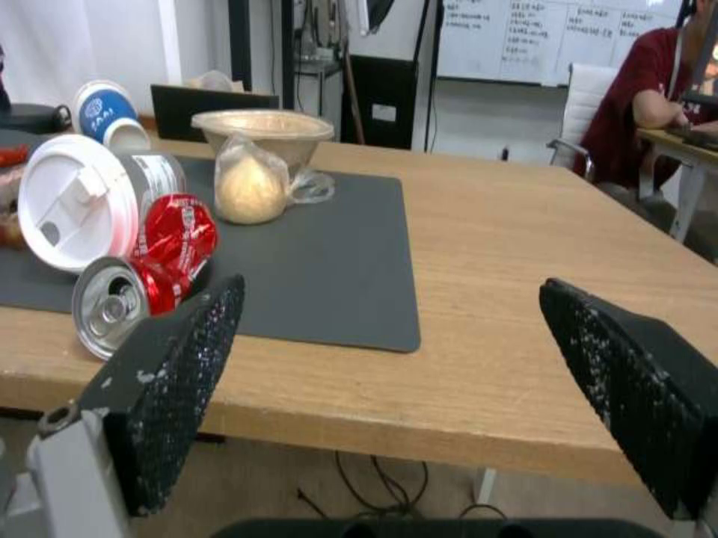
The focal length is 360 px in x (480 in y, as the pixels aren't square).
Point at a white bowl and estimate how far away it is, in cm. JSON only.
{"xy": [300, 140], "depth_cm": 46.5}
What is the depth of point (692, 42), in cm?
130.9
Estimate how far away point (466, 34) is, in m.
2.260
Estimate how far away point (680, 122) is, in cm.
129.6
